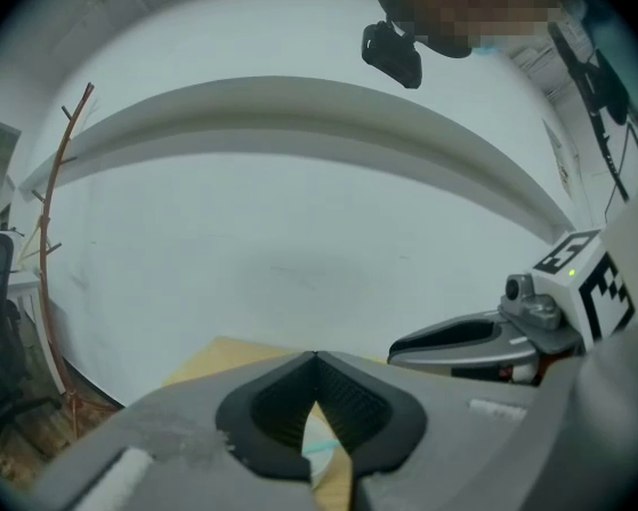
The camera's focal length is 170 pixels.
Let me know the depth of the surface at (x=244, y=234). about 18.2 inches
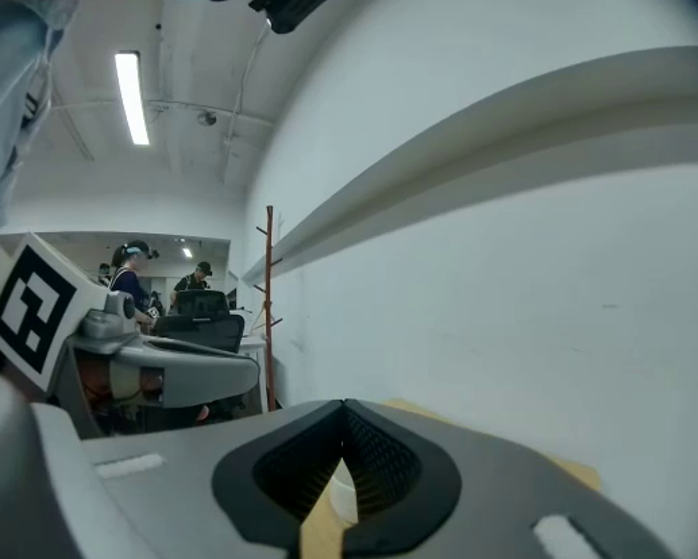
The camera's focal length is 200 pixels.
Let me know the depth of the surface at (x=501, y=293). about 16.1 inches
